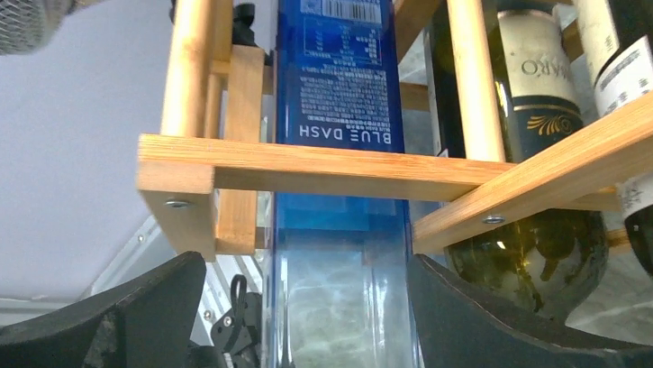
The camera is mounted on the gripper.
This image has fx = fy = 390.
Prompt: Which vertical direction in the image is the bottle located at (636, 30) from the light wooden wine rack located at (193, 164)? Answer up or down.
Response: Up

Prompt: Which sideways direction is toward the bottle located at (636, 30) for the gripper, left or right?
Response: Right

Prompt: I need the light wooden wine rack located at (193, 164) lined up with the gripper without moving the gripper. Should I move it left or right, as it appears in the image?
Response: Right

